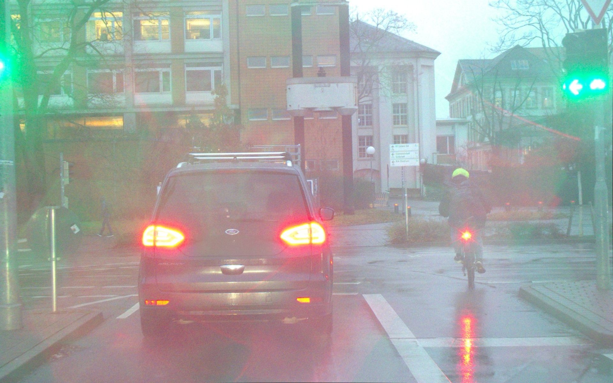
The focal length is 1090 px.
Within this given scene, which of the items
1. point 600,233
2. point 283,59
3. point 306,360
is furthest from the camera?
point 283,59

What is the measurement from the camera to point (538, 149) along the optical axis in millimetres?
10379

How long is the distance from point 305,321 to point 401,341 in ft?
4.32

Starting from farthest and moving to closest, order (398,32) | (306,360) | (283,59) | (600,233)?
(283,59) → (398,32) → (600,233) → (306,360)

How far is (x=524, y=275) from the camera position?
10453mm

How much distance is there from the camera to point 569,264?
1030cm

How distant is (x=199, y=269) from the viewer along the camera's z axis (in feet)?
31.2

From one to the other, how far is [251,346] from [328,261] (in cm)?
99

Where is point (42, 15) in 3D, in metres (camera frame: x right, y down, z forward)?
(-2.51, -1.64, 10.48)

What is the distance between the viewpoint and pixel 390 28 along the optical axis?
1364 cm

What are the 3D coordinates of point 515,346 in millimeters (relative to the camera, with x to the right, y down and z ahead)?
(1984, 1484, 10276)

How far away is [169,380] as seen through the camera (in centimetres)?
942

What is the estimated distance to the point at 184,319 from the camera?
374 inches

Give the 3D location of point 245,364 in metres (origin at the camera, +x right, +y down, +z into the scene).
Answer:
(-0.51, 1.52, 9.47)

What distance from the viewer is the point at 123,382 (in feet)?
30.2

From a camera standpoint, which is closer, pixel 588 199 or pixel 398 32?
pixel 588 199

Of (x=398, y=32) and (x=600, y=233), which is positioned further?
(x=398, y=32)

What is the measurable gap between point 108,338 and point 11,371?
127cm

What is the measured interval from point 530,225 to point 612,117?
4.11 ft

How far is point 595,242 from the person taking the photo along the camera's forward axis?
1032 centimetres

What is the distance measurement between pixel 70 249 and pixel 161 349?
252 cm

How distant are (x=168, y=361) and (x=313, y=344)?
1278mm
